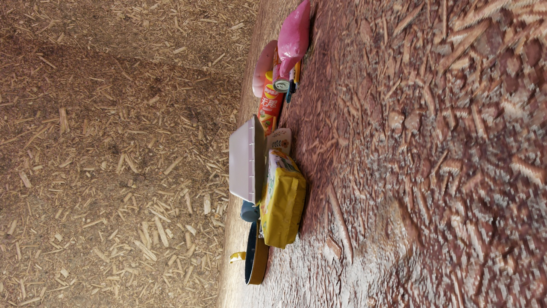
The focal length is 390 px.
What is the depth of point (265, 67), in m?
1.258
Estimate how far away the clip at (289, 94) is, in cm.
110.3
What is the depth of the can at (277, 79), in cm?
115.0
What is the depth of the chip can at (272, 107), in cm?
124.9
